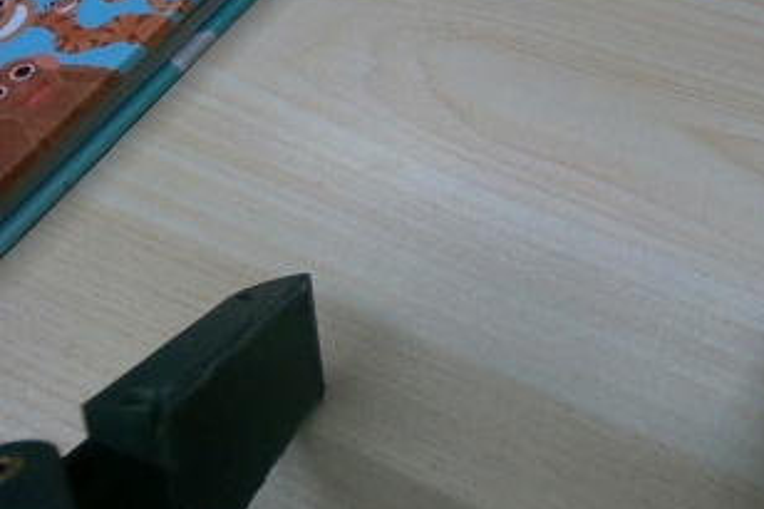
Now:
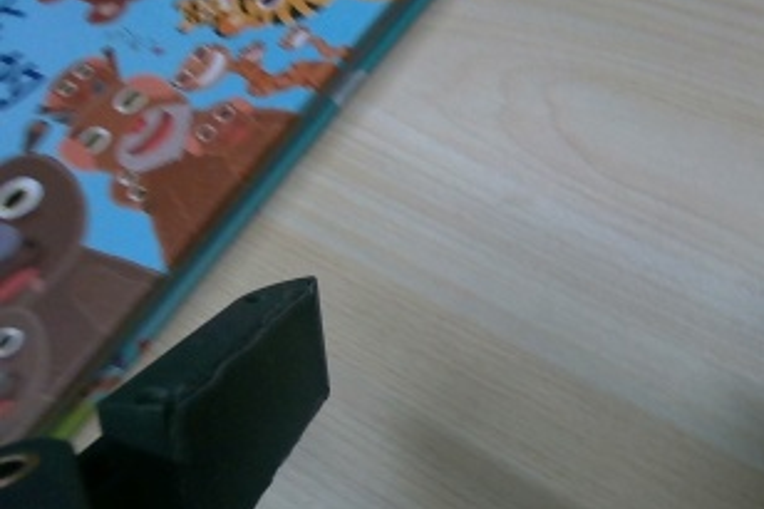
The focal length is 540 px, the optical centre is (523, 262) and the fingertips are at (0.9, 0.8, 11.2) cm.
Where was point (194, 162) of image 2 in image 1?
out of view
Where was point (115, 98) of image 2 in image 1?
out of view
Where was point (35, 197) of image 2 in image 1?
out of view
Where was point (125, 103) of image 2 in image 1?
out of view
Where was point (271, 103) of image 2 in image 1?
[84, 59]
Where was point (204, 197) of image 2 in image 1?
out of view
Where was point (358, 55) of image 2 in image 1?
[201, 10]
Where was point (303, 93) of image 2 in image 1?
[127, 48]
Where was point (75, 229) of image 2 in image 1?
out of view
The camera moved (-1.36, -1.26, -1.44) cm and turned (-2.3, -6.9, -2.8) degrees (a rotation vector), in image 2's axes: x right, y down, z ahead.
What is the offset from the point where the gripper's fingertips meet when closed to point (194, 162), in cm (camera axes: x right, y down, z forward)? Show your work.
In image 1: out of view, so can't triangulate
Depth ≈ 13.9 cm
Right of the camera = (x - centre x) * depth / focal length = (194 - 523) * 13.9 / 540 = -8.5 cm
Down from the camera = (y - centre y) * depth / focal length = (162 - 262) * 13.9 / 540 = -2.6 cm
From the fingertips = (right, down, depth) - fingertips = (-8.5, -2.6, 13.9) - (0.9, 0.8, 11.2) = (-9.4, -3.4, 2.7) cm
If I closed now, would that point be between the fingertips? no
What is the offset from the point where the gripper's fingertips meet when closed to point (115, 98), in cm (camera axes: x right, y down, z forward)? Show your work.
In image 1: out of view, so can't triangulate
Depth ≈ 15.3 cm
Right of the camera = (x - centre x) * depth / focal length = (115 - 523) * 15.3 / 540 = -11.6 cm
Down from the camera = (y - centre y) * depth / focal length = (98 - 262) * 15.3 / 540 = -4.6 cm
From the fingertips = (right, down, depth) - fingertips = (-11.6, -4.6, 15.3) - (0.9, 0.8, 11.2) = (-12.5, -5.4, 4.1) cm
If I closed now, would that point be between the fingertips? no
